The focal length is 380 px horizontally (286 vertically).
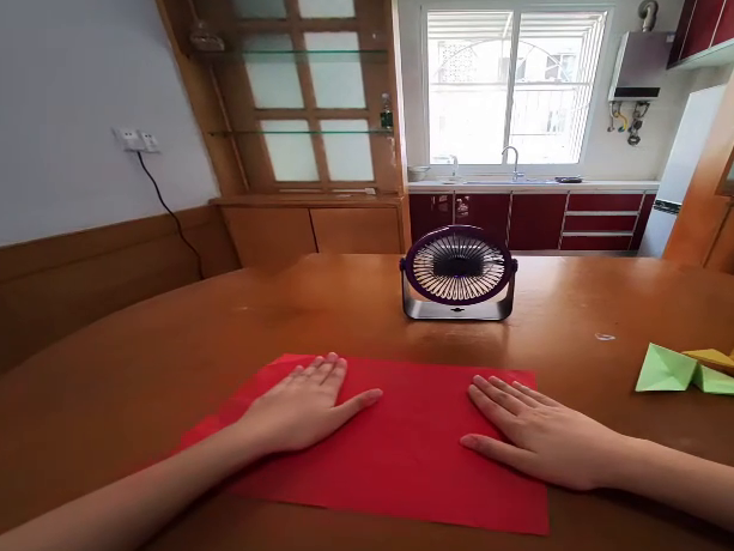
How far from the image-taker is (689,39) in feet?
8.41

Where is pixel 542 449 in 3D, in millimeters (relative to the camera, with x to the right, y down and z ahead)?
(127, 170, 243)

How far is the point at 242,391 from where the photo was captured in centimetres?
41.4

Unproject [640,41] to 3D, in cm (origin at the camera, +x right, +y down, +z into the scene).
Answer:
(202.5, -230.5, 275.7)

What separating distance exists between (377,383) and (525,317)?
27.8 centimetres

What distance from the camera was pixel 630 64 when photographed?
9.488 ft

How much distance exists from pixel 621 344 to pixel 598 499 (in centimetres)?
27.8

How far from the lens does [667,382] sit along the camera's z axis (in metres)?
0.33

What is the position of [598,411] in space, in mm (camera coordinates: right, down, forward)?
(217, 170, 310)

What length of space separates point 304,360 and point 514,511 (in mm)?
293

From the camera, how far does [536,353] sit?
0.43m

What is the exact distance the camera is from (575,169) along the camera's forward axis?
325.5cm

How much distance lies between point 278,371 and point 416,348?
165 mm

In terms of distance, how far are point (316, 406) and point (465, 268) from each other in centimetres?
32.2

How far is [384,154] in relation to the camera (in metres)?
1.93

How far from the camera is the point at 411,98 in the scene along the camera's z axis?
259.7 cm

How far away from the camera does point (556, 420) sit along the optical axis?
26.9 cm
